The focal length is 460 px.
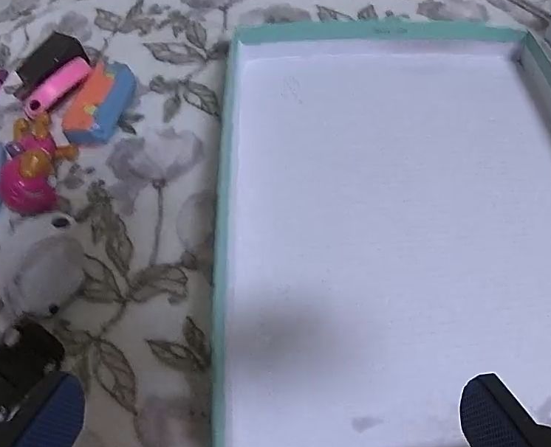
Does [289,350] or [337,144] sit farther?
[337,144]

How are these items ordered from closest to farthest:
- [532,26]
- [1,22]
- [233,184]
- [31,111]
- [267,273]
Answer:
[267,273], [233,184], [31,111], [532,26], [1,22]

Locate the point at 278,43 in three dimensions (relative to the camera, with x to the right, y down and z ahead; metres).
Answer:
(0.003, -0.133, 0.316)

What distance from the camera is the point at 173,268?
24.8cm

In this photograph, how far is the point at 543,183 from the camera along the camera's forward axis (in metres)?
0.255

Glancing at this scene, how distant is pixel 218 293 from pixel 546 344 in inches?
6.76

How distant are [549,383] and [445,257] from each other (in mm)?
90

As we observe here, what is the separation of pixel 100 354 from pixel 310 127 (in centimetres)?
18.8

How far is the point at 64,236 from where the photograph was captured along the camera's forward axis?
223 mm

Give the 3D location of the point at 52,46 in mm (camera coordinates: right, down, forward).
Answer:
(-189, -153, 334)

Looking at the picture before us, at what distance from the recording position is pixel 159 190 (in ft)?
0.907

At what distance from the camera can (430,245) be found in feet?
0.783

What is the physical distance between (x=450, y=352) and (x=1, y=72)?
42.9 cm

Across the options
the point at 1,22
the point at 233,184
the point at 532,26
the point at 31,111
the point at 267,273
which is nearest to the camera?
the point at 267,273

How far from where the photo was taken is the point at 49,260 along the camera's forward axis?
22.6 cm

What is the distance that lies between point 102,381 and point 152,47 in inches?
10.72

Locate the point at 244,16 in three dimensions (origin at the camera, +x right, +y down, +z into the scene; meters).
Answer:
(-0.026, -0.181, 0.367)

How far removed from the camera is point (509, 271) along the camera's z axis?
22.7 centimetres

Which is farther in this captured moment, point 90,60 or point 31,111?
point 90,60

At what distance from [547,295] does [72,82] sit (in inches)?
13.45

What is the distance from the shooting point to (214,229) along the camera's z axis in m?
0.259

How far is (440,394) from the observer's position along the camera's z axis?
19.7cm

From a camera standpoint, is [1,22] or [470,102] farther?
[1,22]
